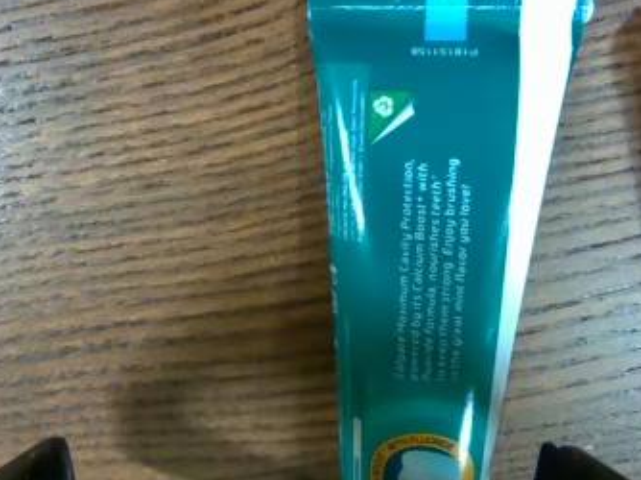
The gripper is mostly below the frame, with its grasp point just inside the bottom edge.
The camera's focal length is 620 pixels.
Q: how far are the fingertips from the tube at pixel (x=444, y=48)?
The tube at pixel (x=444, y=48) is located 6 centimeters from the end effector's fingertips.
